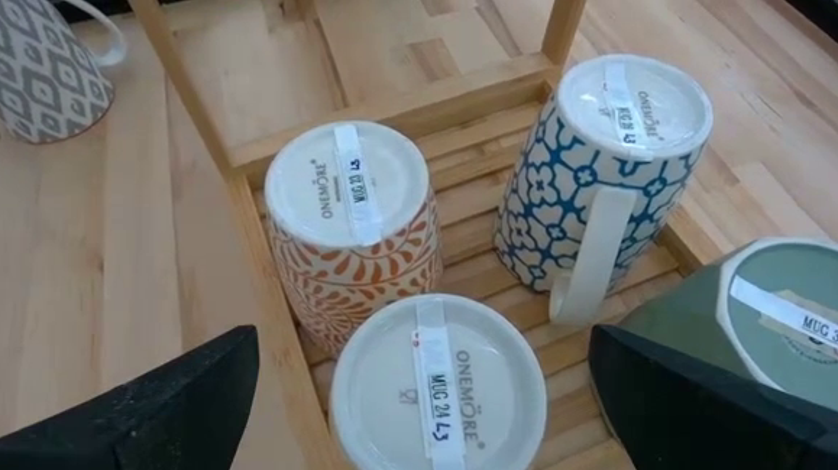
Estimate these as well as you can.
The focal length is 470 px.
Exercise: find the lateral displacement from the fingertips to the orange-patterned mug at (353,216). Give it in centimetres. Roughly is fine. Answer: left: 2
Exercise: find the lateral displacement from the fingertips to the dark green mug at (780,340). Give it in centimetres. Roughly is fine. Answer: right: 12
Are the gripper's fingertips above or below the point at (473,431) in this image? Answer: above
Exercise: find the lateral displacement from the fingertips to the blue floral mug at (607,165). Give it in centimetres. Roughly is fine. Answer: right: 8
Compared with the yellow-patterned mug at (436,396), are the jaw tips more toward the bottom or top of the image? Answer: top
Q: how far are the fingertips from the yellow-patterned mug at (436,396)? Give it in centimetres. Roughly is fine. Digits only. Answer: 4
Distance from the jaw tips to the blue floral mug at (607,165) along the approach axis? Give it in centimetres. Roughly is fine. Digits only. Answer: 10
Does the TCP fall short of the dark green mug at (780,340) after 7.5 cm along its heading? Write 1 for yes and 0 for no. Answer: 0
